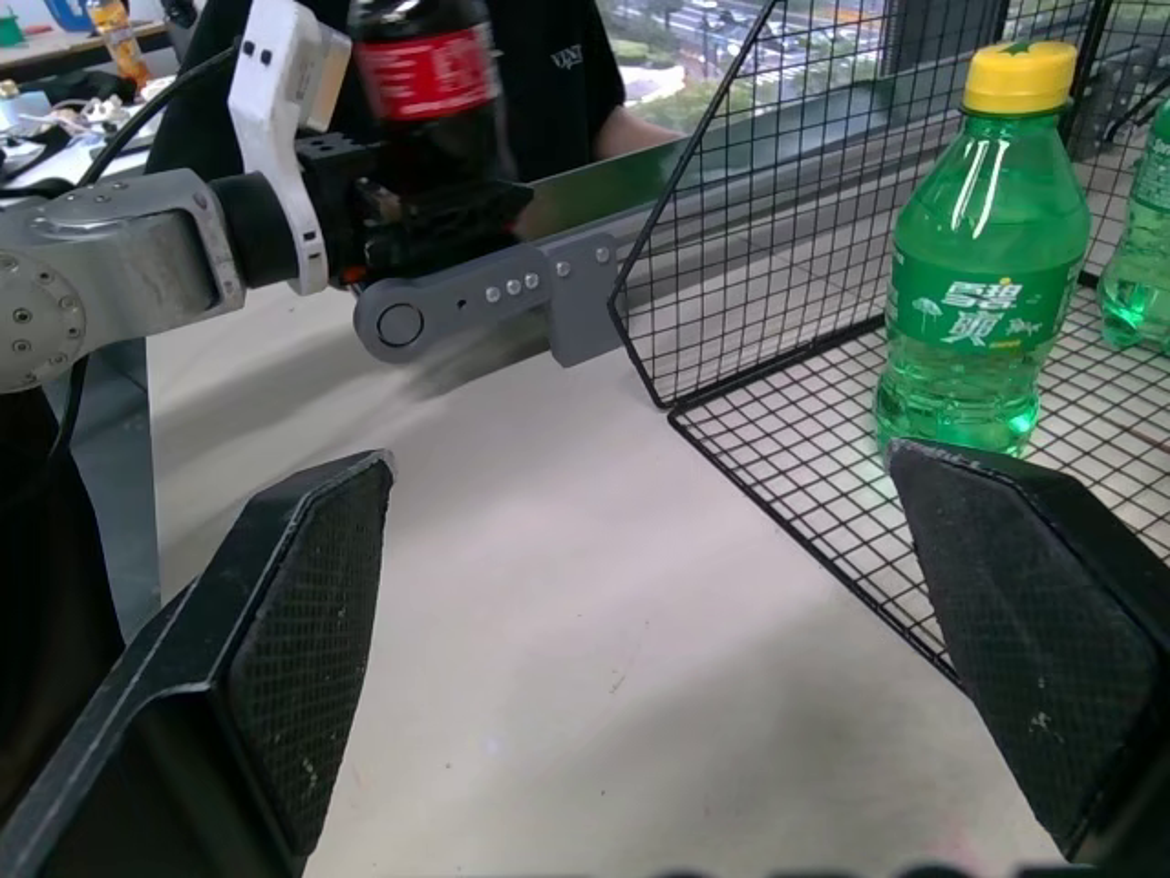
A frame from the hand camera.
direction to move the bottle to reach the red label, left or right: left
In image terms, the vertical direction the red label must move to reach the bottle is down.
